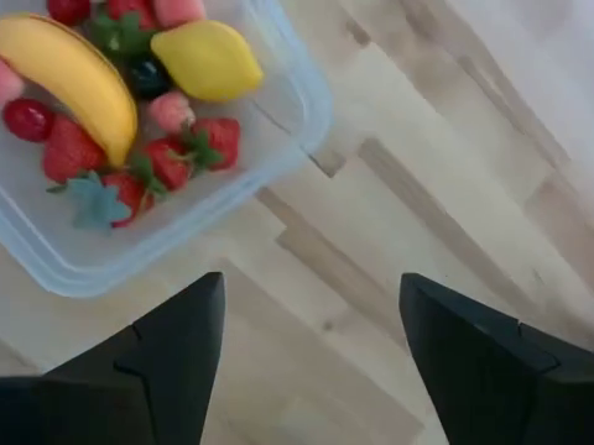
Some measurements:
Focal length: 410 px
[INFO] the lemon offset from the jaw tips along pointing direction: 140 millimetres
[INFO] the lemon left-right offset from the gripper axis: left 54 millimetres
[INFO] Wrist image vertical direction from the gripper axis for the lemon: up
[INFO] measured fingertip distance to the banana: 187 millimetres
